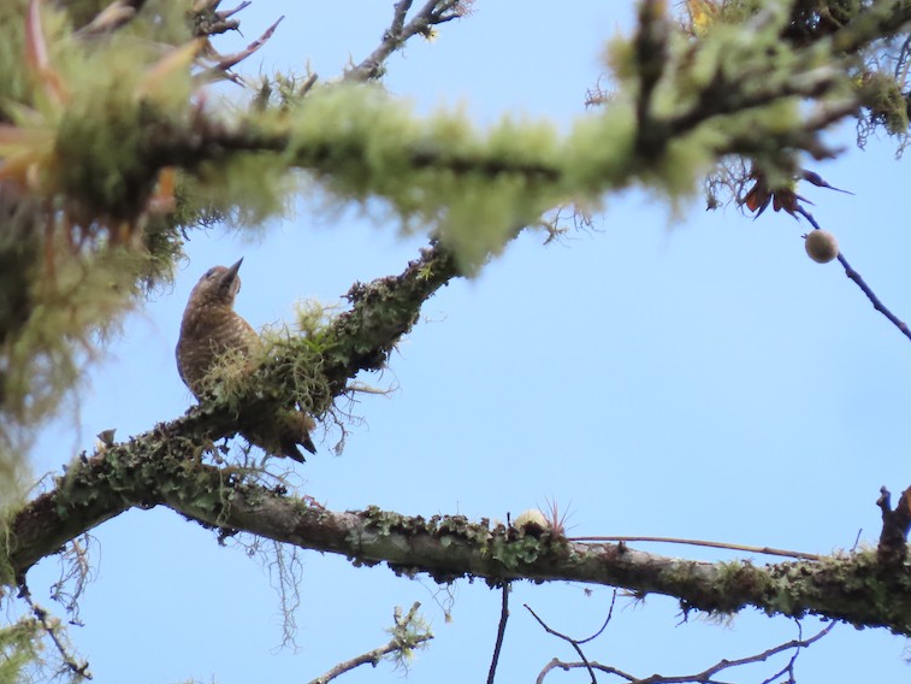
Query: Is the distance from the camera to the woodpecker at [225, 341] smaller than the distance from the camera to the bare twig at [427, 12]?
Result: yep
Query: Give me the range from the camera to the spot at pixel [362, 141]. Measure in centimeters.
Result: 75.6 centimeters
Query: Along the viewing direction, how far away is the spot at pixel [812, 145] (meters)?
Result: 0.736 meters
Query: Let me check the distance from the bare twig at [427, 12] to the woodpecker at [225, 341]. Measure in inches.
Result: 15.9 inches
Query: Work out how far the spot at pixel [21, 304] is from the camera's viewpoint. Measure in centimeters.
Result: 83.2 centimeters
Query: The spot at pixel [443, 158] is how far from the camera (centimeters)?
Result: 75.1 centimeters
